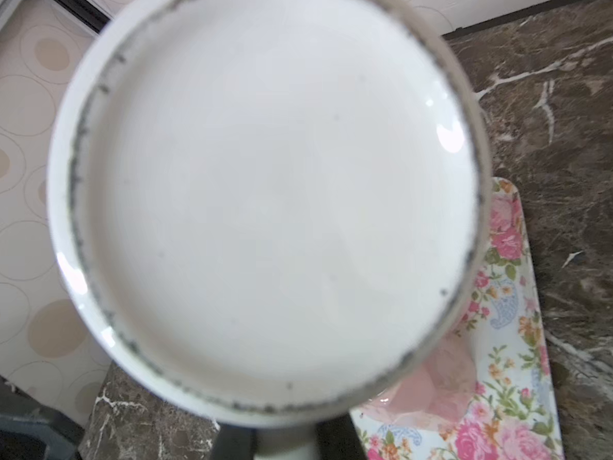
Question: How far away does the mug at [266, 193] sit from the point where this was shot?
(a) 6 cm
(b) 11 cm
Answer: a

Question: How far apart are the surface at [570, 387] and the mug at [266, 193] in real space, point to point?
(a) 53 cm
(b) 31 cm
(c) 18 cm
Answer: b

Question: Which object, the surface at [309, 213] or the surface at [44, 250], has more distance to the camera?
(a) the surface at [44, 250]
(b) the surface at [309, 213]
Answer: a

